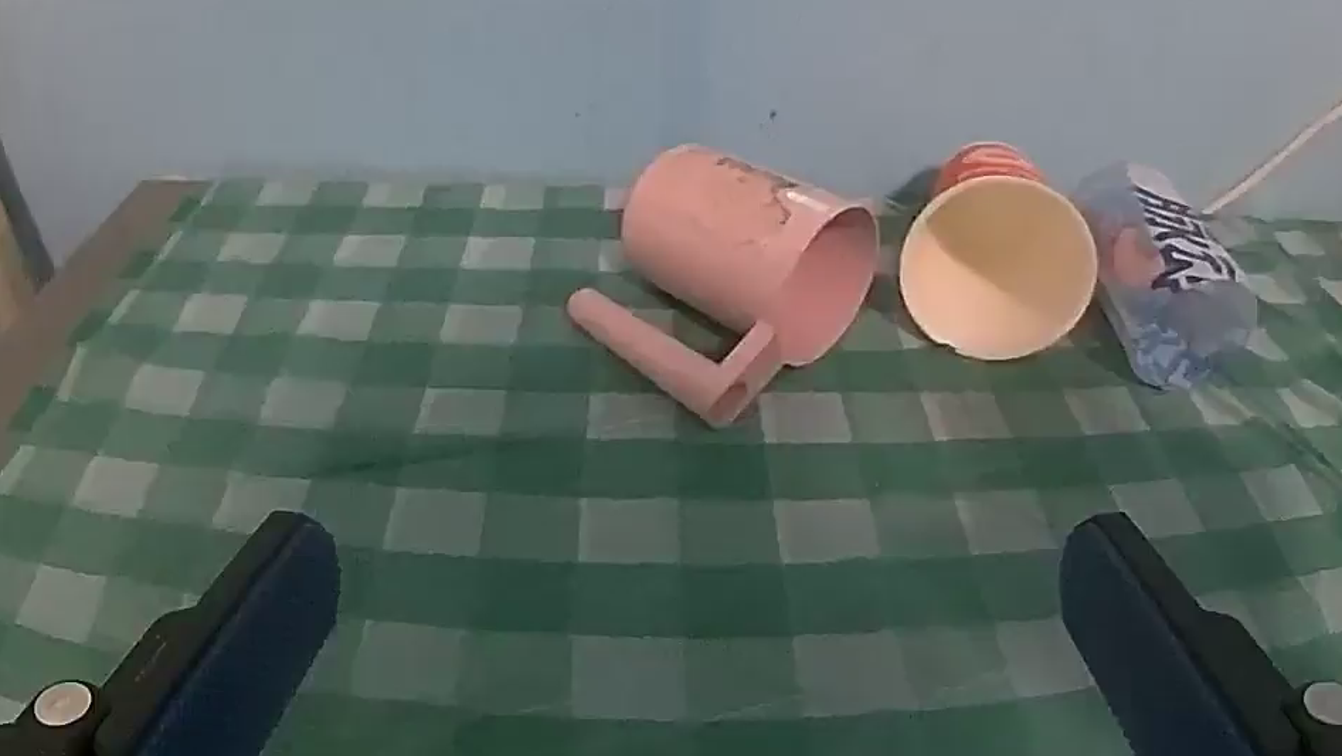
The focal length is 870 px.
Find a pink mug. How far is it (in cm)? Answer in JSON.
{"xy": [758, 250], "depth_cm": 34.8}
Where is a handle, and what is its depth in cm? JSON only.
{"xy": [703, 385], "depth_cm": 34.0}
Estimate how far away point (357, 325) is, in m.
0.385
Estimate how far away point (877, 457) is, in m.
0.334
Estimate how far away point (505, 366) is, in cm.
37.0
